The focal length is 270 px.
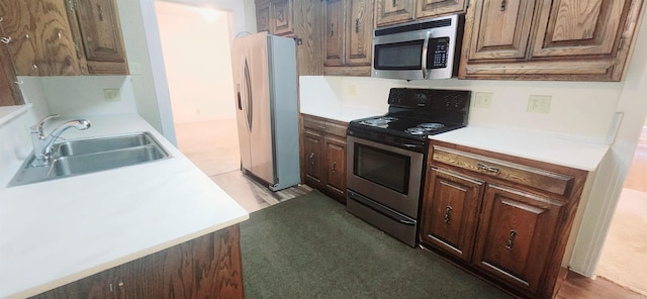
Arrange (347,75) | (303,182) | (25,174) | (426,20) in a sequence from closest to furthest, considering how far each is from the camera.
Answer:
1. (25,174)
2. (426,20)
3. (347,75)
4. (303,182)

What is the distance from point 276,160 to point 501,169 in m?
2.08

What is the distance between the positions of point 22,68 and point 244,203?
183cm

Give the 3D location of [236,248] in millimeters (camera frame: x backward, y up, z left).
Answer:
(-885, -325, 285)

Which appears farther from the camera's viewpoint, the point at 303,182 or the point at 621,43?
the point at 303,182

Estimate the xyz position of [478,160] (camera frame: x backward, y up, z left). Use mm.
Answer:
(-1601, -63, -915)

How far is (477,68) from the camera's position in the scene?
1.76 m

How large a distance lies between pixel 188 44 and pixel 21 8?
5.26 meters

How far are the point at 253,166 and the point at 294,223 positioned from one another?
1180mm

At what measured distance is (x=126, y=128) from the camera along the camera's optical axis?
1927mm

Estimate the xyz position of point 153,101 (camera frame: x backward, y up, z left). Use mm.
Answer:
(-2854, 505, 1790)

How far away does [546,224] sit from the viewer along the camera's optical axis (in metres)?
1.41

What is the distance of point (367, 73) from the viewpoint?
2410 millimetres

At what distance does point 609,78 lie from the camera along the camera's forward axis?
1.34 meters

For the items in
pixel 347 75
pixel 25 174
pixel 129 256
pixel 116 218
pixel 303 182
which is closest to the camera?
pixel 129 256

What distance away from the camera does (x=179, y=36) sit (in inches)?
245

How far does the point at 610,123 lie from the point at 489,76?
2.24 feet

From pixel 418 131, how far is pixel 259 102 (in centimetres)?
170

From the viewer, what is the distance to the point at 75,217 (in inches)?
32.0

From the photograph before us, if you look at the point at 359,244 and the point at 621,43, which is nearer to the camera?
the point at 621,43

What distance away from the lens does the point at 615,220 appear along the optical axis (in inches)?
92.3

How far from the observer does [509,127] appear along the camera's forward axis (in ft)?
6.31

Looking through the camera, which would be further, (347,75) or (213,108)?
(213,108)
